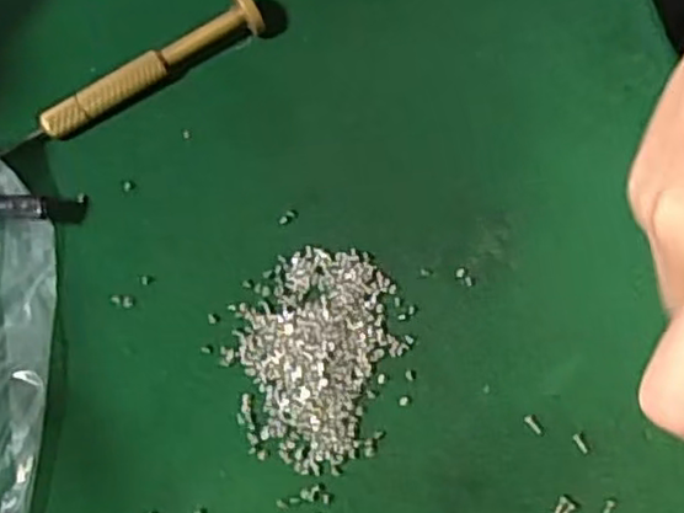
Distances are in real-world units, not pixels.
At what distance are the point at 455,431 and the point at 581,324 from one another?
0.151 ft

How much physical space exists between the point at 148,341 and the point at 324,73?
0.323ft

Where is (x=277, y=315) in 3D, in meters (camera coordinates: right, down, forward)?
(-0.018, 0.017, 0.241)

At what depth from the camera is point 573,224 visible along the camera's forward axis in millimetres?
241

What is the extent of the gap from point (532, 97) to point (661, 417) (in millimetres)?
110

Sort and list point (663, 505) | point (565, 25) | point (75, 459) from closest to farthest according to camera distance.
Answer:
point (663, 505)
point (75, 459)
point (565, 25)

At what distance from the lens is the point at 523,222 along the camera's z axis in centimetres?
24.3

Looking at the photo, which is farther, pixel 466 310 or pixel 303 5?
pixel 303 5

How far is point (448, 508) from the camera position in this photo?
8.62 inches

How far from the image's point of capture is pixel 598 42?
261mm

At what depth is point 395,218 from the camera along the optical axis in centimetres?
24.9

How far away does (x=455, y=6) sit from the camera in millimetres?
271

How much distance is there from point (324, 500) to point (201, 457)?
3.6cm

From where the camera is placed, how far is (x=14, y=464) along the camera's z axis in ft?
0.76

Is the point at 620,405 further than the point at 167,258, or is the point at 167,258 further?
the point at 167,258

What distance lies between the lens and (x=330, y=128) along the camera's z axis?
0.26 metres

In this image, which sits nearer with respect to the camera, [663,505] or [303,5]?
[663,505]

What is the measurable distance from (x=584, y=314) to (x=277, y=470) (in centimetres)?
9.4

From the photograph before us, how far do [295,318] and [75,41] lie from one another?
0.12m

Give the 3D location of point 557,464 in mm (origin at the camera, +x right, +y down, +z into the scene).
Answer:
(57, 55, 220)

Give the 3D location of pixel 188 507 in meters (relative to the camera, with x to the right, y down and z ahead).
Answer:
(-0.040, 0.066, 0.227)

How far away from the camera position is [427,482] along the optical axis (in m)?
0.22

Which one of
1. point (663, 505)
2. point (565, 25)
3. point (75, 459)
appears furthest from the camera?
point (565, 25)
